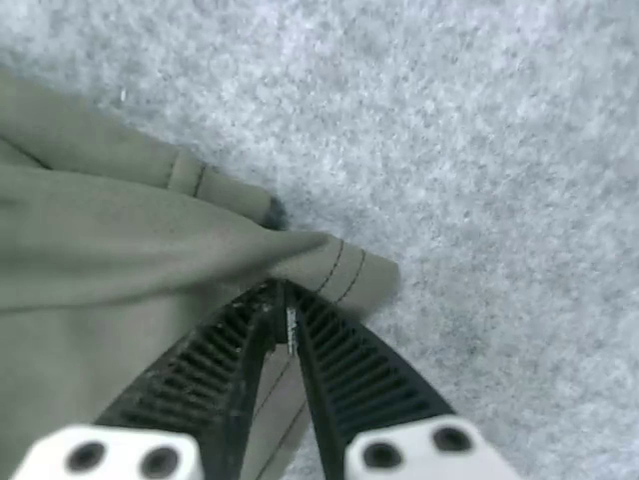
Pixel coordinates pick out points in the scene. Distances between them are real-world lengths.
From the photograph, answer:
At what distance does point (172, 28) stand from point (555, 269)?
12.9 cm

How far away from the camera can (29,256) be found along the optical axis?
132 mm

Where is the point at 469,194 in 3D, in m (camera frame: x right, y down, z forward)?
(0.045, -0.011, 0.131)

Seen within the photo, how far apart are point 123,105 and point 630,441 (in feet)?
0.67

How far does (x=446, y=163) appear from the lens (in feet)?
0.42

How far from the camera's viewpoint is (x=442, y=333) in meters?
0.15

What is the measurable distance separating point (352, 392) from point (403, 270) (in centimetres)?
5.5

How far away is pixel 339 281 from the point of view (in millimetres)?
136

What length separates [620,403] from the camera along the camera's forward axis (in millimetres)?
158

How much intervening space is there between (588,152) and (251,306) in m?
0.10

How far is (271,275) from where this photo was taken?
138 mm

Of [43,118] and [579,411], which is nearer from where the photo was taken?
[43,118]

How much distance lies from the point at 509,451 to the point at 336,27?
15.2 cm

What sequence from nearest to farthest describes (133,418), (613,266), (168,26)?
(133,418) → (168,26) → (613,266)

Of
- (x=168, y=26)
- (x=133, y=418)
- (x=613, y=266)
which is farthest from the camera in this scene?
(x=613, y=266)

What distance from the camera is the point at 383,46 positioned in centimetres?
11.8

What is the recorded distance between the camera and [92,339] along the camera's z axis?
0.14 metres

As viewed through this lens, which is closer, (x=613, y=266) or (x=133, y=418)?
(x=133, y=418)

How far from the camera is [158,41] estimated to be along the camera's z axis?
11.6cm

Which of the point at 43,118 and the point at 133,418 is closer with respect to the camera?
the point at 133,418

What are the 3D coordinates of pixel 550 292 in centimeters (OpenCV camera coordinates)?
(7.4, 1.9, 14.2)

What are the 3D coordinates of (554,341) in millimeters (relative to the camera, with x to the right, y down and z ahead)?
(79, 35, 149)

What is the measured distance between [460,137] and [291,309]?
2.61 inches
